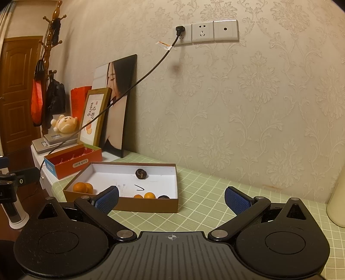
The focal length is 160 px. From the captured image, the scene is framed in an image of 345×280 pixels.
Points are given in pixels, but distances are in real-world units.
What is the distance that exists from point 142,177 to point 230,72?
1.520 ft

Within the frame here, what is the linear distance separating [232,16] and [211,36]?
11.7 centimetres

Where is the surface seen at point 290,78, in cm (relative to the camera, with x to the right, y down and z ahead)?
(36.2, -21.7, 35.8)

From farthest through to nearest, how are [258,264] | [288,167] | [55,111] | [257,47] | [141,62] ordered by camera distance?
[55,111]
[141,62]
[288,167]
[257,47]
[258,264]

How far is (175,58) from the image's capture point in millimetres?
563

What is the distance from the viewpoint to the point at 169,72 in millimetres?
597

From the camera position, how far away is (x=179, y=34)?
49.2cm

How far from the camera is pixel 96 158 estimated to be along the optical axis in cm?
65.9

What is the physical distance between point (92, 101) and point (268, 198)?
0.964 meters

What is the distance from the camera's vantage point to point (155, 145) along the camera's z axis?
73.4 centimetres

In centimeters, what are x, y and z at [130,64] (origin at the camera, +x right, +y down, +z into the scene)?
(-19.5, -40.0, 67.4)

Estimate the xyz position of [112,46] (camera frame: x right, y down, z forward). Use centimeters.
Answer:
(-34.1, -58.7, 74.3)

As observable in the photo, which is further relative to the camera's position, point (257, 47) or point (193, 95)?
point (193, 95)

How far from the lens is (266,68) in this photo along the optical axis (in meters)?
0.395

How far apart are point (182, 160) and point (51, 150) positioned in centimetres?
78.1

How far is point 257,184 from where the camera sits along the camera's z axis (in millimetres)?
507

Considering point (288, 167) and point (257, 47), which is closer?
point (257, 47)

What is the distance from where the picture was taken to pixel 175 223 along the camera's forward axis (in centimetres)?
35.6

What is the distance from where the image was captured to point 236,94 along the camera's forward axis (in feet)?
1.572

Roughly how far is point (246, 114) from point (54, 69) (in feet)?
7.085

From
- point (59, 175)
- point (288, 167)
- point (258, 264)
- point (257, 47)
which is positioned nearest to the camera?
point (258, 264)

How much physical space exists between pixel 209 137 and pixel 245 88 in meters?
0.217
